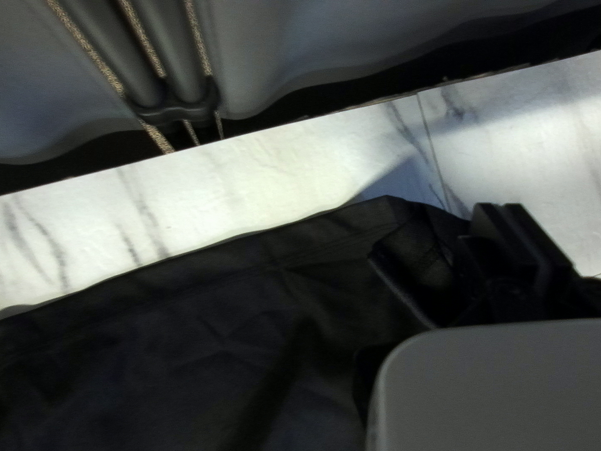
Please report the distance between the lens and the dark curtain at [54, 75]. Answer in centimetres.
22.4 cm

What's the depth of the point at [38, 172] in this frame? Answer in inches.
10.6 in

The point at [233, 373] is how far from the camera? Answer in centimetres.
26.6 cm

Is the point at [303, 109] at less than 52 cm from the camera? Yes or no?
yes

